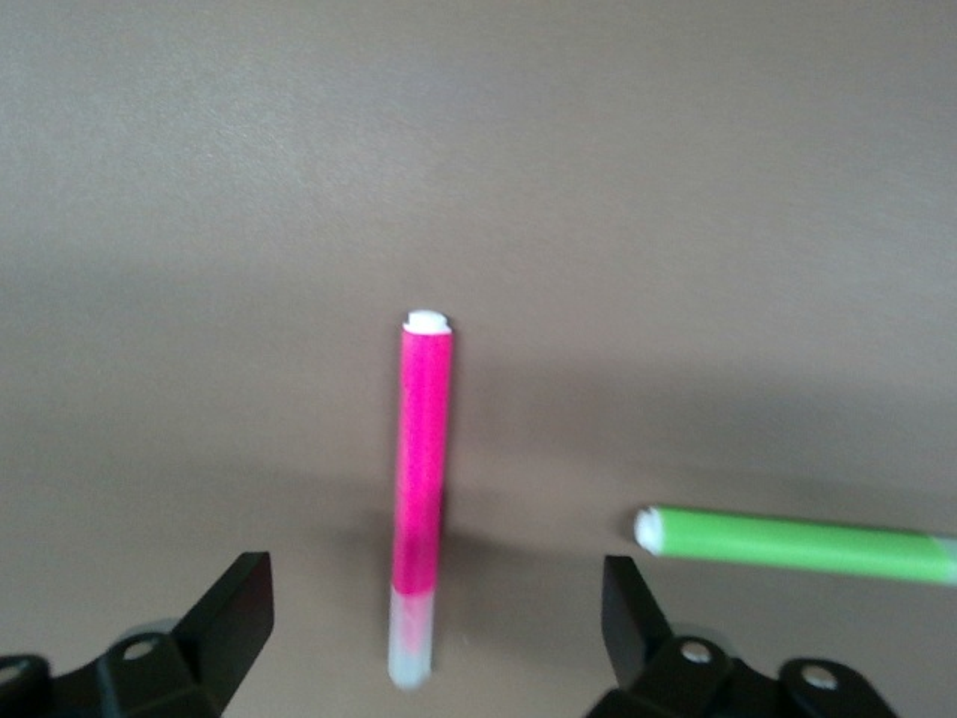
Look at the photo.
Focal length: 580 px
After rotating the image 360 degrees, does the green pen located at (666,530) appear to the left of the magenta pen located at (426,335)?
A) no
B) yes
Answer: A
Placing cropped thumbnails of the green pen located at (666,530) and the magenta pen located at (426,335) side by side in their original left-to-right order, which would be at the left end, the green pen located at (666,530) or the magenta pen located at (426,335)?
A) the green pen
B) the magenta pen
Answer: B
